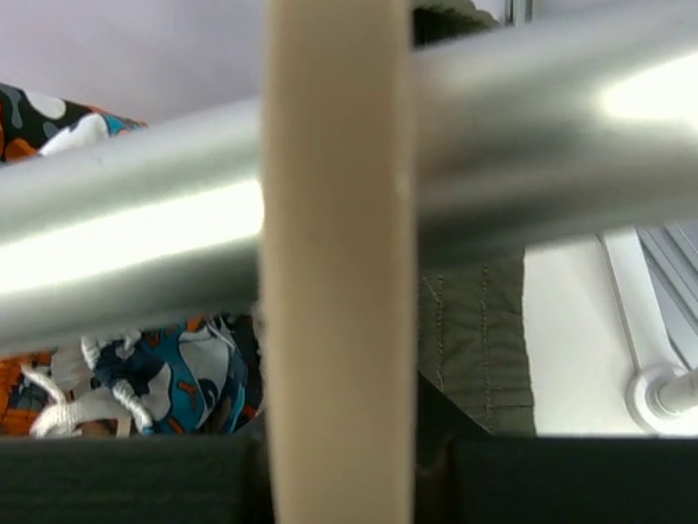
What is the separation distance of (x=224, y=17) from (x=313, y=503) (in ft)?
1.741

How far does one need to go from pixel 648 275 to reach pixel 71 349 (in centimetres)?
45.5

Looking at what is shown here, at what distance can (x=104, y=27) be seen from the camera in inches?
18.37

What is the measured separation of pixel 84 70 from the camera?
1.617 feet

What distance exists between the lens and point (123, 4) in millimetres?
455

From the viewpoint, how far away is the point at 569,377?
48.2cm

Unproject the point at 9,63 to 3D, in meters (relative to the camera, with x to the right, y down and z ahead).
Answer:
(-0.282, -0.165, 0.462)

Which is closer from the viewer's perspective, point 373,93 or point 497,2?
point 373,93

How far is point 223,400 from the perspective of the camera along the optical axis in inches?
13.00

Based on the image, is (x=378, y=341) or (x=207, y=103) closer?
(x=378, y=341)

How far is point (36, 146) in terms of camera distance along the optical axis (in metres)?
0.361

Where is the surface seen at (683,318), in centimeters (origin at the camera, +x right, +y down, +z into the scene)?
(29.4, 5.0, 46.2)

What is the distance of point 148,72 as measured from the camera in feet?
1.713

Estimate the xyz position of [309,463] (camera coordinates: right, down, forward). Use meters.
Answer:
(-0.003, 0.015, 0.041)

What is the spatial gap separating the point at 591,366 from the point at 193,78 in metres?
0.468

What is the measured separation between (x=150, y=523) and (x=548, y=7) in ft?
2.133

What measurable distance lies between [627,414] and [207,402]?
359 millimetres

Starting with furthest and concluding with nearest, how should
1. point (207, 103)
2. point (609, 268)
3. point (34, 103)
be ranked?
point (207, 103) → point (609, 268) → point (34, 103)

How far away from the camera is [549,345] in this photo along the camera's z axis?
1.627ft

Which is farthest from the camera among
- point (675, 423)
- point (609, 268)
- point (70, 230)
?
point (609, 268)

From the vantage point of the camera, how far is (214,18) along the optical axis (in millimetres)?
499

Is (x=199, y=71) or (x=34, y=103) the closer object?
(x=34, y=103)
